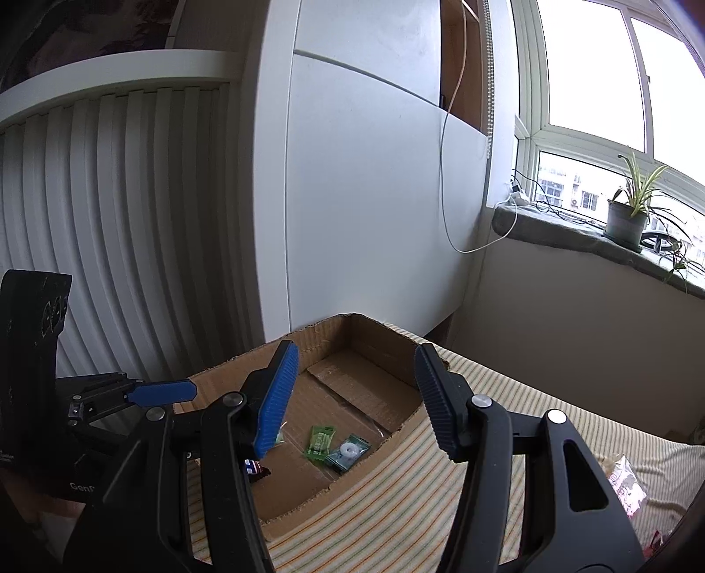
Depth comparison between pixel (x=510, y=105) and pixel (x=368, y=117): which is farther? pixel (x=510, y=105)
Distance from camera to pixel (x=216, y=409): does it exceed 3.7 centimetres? yes
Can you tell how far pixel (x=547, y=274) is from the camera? 59.1 centimetres
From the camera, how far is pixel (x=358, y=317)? 36.3 centimetres
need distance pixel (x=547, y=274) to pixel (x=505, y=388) 44.5 centimetres
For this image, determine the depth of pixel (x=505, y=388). 31.1 centimetres
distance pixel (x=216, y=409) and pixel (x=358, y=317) 29.8 centimetres
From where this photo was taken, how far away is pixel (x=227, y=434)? 6.1 centimetres
